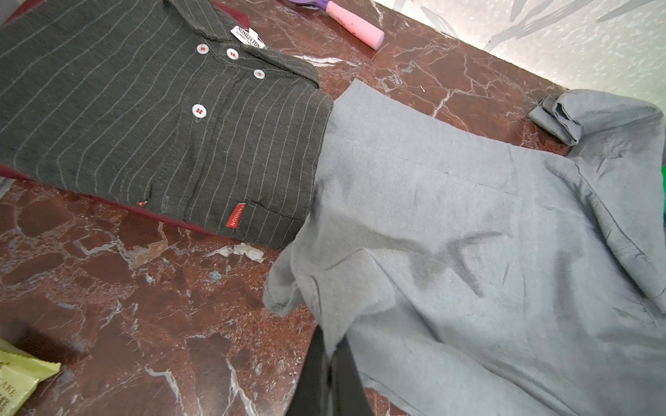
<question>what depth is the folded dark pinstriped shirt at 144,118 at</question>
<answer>Around 19.2 cm.</answer>
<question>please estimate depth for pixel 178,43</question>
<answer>Its depth is about 22.9 cm.</answer>
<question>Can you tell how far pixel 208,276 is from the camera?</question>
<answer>That's 22.8 cm.</answer>
